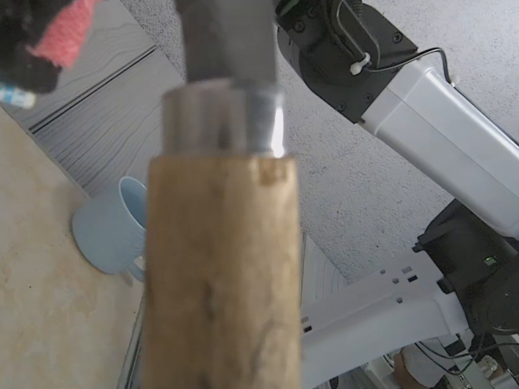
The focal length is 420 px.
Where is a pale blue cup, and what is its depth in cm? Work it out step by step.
Position in the image: (110, 222)
Opposite edges: (107, 272), (110, 188)
Size in the image = √((110 − 107)² + (272 − 188)²) = 84 px
Physical size ≈ 10.6 cm
Depth = focal length × physical size / size in the image = 420 × 10.6 / 84 = 53.0 cm
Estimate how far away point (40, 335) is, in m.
0.420
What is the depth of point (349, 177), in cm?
67.3
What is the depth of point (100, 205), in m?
0.537
